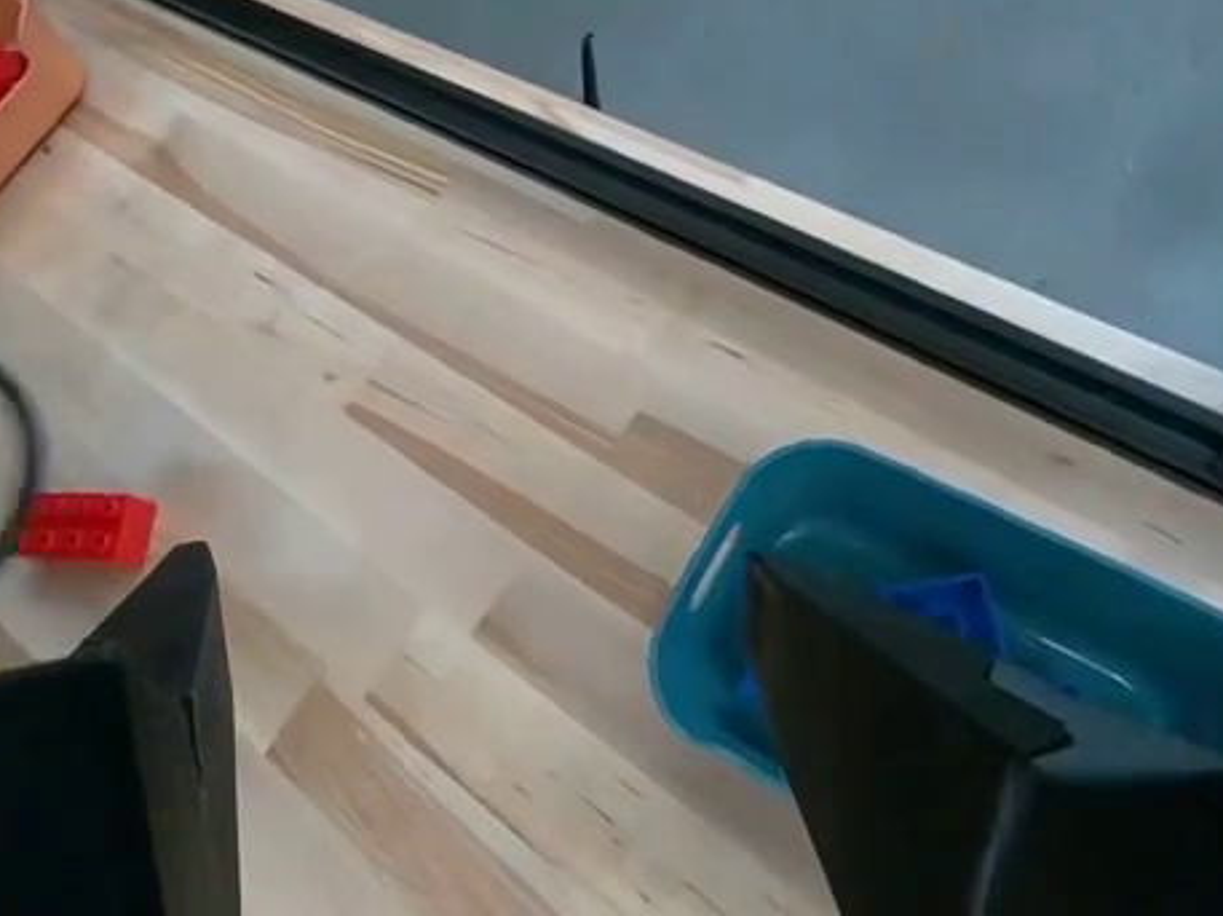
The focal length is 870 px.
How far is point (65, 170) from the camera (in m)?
0.510
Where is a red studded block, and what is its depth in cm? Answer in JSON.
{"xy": [89, 526], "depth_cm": 39.8}
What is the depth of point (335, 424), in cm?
39.7
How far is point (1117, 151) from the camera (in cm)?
117.1
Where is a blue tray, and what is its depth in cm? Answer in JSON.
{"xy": [1111, 636], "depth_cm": 26.5}
